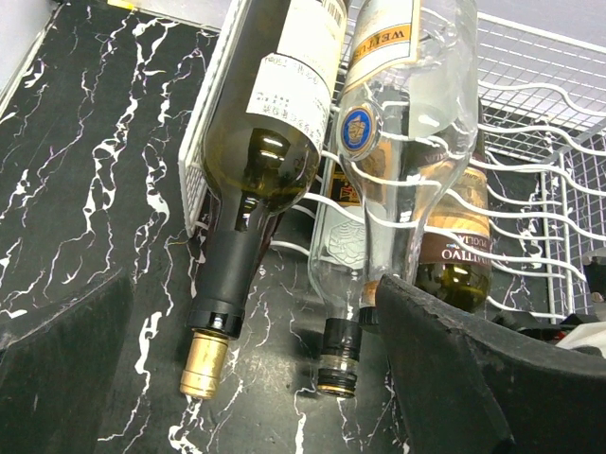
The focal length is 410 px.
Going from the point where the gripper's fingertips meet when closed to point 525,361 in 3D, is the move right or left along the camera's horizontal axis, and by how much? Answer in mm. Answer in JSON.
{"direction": "right", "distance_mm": 57}

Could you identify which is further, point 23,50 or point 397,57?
point 23,50

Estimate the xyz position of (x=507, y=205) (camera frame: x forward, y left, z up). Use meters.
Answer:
(0.472, -0.222, 0.023)

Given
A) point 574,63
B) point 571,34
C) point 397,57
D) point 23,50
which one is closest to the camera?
point 397,57

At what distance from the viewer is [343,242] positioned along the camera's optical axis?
32.5 cm

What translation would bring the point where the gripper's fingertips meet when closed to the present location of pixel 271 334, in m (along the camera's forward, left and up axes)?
(0.213, 0.010, -0.076)

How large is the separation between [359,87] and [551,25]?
0.32m

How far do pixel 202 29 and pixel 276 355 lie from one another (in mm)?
377

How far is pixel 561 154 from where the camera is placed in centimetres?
51.3

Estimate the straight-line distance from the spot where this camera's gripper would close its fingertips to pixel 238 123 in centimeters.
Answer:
11.3

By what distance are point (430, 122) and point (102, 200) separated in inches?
11.45

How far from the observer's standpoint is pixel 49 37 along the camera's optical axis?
0.42 meters

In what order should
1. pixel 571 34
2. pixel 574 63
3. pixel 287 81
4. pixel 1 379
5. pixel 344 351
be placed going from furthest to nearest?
1. pixel 571 34
2. pixel 574 63
3. pixel 344 351
4. pixel 287 81
5. pixel 1 379

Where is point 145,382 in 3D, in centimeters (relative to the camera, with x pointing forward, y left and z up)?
(32.1, 12.9, -12.8)

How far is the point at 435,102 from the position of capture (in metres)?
0.26

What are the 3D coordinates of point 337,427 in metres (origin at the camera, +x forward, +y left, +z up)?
(0.345, -0.028, -0.168)

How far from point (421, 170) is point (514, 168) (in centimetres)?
27.5

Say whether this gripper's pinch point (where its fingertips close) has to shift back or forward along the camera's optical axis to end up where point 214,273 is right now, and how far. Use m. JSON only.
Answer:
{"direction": "forward", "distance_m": 0.065}

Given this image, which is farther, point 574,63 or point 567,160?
point 567,160

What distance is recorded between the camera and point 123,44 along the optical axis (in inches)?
17.30

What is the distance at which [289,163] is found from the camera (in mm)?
240

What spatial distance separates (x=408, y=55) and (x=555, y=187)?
331mm

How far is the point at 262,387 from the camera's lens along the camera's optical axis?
342 mm

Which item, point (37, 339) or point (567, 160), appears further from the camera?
point (567, 160)

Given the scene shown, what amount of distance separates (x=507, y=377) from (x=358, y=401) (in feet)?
1.01

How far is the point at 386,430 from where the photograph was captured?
1.159 feet

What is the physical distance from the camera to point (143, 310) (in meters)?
0.34
